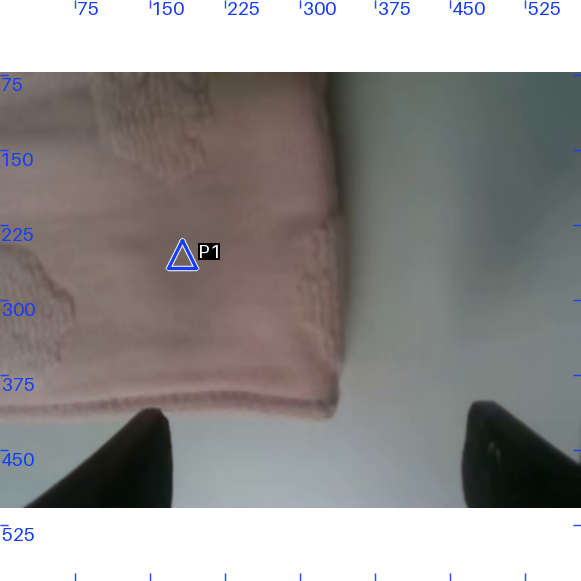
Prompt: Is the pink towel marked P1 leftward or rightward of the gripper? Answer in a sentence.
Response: I'd say left.

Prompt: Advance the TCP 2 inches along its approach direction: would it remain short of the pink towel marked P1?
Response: no

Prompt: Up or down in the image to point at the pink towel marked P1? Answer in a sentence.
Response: The gripper should go up.

